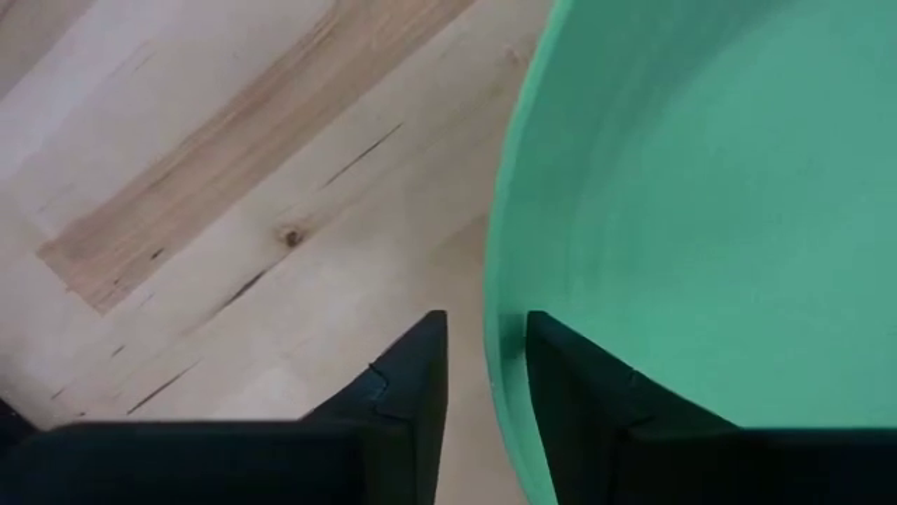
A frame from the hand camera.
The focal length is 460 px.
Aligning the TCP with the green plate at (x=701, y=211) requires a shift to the right.
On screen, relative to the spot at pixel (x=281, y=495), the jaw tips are higher.
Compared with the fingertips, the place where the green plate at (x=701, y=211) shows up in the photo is higher.
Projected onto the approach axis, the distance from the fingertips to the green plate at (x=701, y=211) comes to 0.017 metres.
